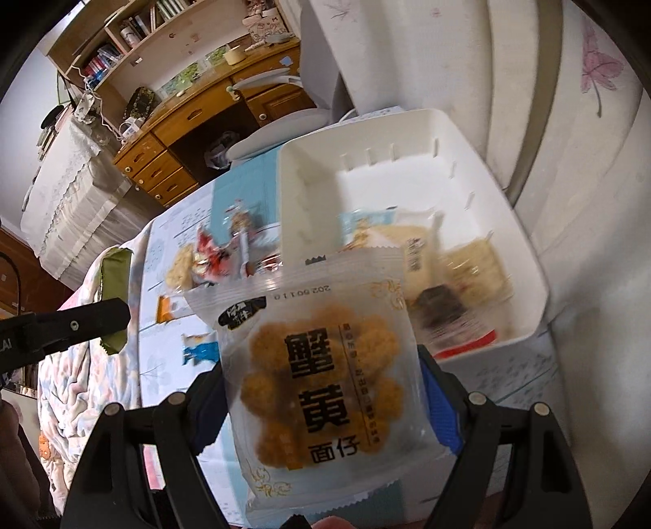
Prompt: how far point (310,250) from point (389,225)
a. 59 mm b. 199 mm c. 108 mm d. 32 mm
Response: c.

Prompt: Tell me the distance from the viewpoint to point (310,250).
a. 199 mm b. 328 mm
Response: b.

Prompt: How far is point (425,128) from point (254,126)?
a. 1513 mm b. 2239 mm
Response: a.

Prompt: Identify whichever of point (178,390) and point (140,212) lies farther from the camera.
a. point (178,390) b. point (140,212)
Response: b.

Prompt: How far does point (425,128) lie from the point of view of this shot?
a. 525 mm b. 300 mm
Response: b.

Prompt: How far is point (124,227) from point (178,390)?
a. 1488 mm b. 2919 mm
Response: a.

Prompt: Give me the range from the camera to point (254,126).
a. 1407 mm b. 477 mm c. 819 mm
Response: a.

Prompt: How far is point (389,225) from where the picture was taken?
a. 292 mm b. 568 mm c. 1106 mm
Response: a.

